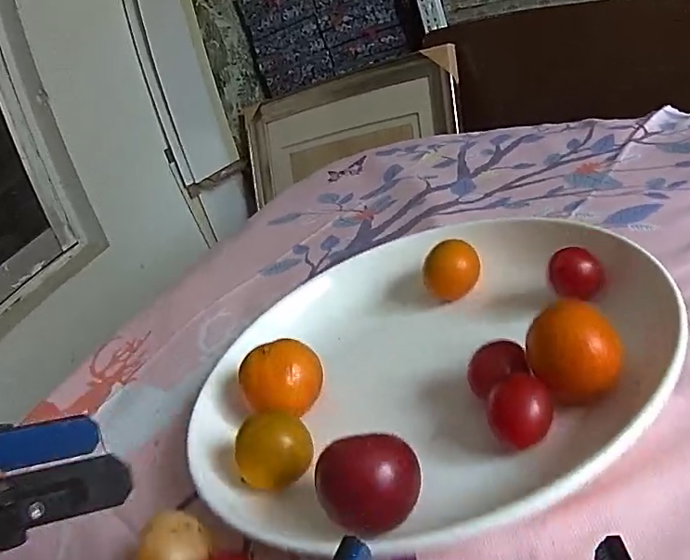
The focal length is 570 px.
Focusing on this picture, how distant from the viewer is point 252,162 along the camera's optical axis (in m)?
1.675

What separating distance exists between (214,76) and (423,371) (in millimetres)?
1561

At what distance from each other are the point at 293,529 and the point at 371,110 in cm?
132.2

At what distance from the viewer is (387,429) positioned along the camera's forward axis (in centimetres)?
27.3

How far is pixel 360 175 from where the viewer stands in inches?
28.98

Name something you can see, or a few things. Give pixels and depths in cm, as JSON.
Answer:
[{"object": "white plate", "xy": [380, 294], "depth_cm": 38.4}]

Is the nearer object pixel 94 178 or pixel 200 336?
pixel 200 336

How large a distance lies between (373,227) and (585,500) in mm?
388

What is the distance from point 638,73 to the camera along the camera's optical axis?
107.2 centimetres

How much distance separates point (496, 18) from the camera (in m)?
1.221

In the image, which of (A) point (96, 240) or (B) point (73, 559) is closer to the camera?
(B) point (73, 559)

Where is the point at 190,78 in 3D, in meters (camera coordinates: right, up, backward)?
(-0.470, 0.598, -1.571)

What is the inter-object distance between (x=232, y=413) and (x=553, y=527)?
0.628 ft

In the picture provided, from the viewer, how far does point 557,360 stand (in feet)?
0.720

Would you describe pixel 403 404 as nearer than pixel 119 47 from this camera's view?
Yes

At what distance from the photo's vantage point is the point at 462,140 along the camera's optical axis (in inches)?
28.37

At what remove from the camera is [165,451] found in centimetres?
34.2

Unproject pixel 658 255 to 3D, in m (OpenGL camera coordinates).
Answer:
(0.202, 0.023, -0.336)
